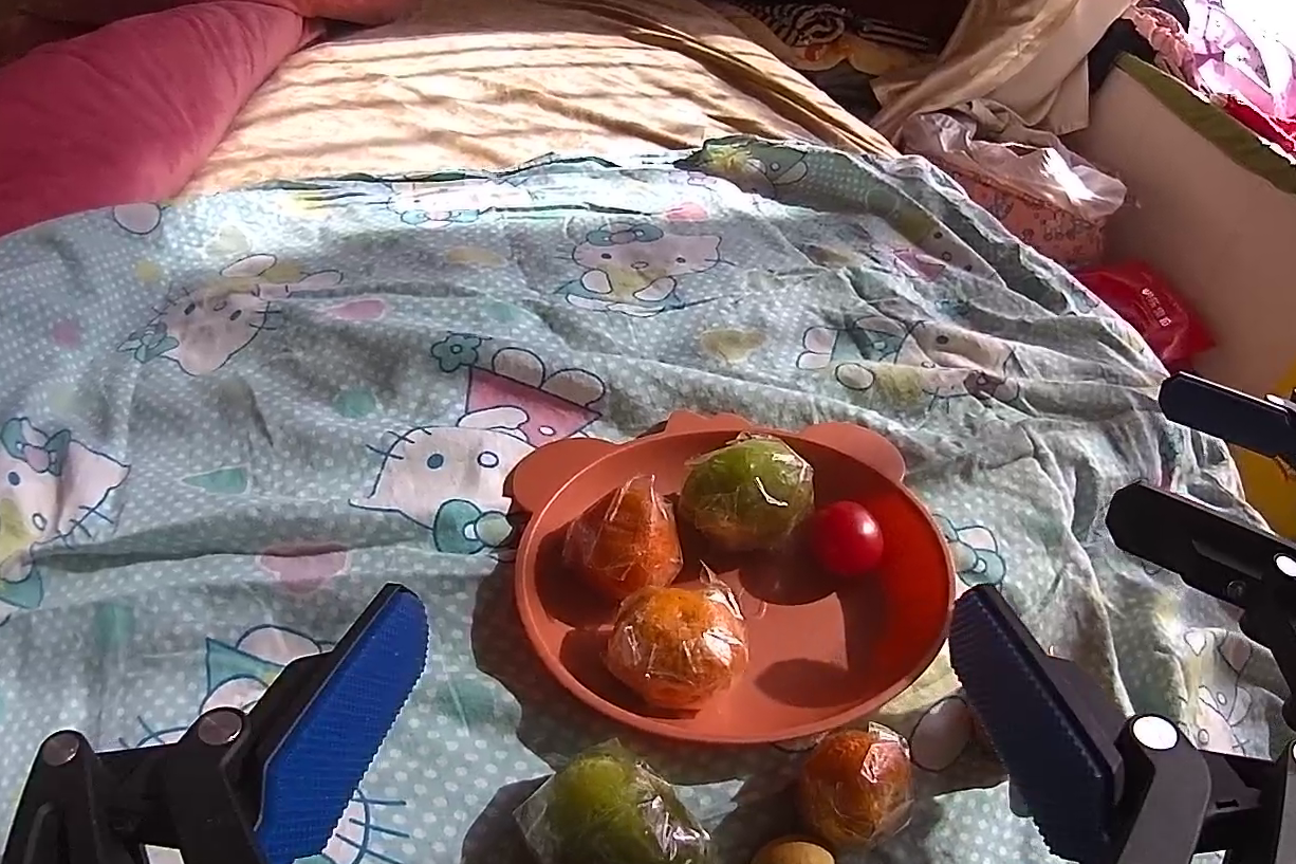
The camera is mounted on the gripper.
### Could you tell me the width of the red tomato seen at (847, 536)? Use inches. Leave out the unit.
1.1

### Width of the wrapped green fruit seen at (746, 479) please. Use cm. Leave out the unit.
5.0

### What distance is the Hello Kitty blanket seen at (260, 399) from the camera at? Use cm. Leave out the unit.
23.9

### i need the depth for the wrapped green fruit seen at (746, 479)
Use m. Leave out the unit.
0.232

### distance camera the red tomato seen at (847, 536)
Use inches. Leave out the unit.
9.3

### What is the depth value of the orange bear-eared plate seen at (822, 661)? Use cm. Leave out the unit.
21.8

